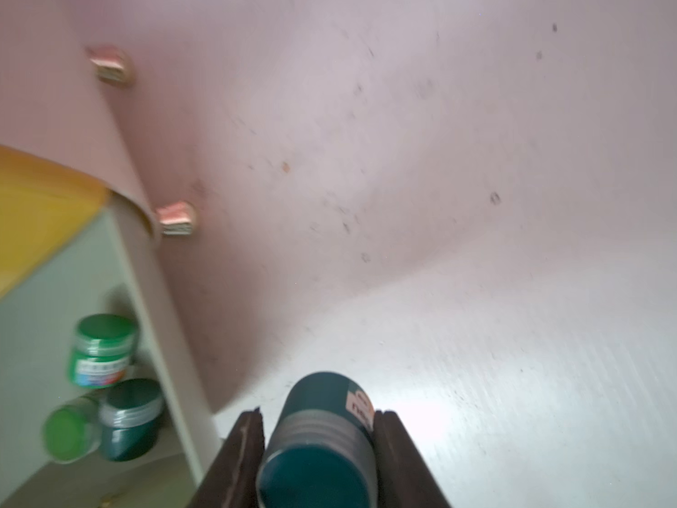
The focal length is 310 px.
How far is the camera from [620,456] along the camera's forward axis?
165 mm

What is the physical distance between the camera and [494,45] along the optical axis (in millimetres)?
178

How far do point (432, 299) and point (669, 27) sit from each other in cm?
17.0

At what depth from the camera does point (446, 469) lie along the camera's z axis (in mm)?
183

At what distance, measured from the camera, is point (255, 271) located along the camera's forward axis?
21.1 centimetres

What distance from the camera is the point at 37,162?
4.04 inches

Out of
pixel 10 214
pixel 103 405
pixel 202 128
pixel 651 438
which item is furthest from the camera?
pixel 202 128

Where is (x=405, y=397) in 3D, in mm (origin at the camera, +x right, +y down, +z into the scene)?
(40, 81, 188)

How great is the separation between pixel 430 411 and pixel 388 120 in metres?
0.166

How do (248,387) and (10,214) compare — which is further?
(248,387)

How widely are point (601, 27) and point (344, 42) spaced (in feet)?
0.451

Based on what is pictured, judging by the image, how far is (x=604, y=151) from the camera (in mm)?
166

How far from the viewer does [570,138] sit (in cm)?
17.0

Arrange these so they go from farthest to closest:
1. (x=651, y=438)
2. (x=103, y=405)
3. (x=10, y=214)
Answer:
(x=103, y=405) → (x=651, y=438) → (x=10, y=214)

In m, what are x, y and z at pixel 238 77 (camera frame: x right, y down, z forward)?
(-0.071, -0.117, 0.214)

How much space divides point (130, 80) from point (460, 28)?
238 mm

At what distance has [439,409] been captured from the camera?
184 mm

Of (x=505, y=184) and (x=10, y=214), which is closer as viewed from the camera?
(x=10, y=214)

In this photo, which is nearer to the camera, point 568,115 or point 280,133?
point 568,115

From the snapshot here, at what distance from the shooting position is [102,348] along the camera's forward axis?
19.2 centimetres

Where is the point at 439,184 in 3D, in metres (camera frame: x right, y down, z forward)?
(0.059, -0.038, 0.184)

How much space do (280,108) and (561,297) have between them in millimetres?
199
